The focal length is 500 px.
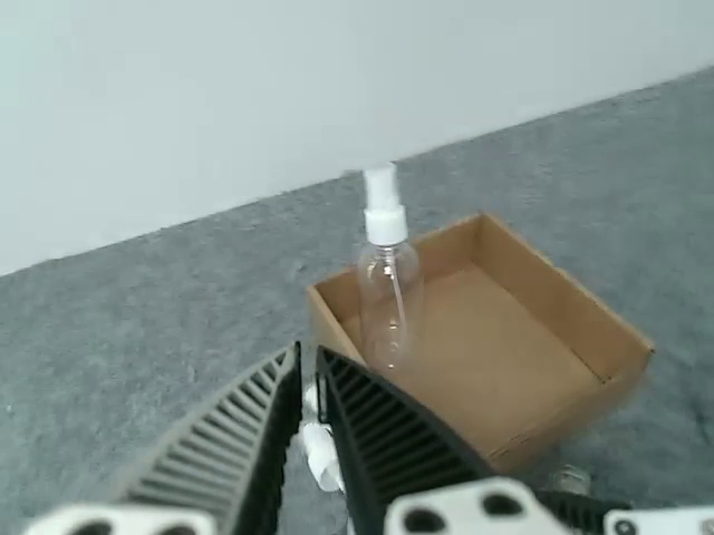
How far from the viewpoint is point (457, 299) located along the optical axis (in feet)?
1.18

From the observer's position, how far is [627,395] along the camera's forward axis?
0.960 ft

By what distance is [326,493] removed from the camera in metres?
0.27

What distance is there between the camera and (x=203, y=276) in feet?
1.28

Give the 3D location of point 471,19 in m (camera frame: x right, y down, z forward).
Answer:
(0.100, -0.220, 0.439)

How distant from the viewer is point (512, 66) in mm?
488

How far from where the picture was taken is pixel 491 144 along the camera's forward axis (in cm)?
46.5

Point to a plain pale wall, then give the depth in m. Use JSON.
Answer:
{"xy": [224, 90], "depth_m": 0.411}

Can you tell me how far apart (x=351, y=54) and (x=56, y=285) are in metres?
0.30

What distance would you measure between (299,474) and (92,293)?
222mm

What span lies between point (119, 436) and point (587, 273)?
12.79 inches

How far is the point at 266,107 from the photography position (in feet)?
1.43

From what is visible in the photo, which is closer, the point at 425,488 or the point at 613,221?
the point at 425,488

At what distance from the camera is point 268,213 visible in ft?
1.42

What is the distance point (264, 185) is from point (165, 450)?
0.41 metres

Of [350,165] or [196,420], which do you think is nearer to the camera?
[196,420]

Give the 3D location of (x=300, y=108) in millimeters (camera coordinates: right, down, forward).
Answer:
(-49, -145, 447)

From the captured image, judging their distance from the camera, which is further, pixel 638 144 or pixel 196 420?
pixel 638 144
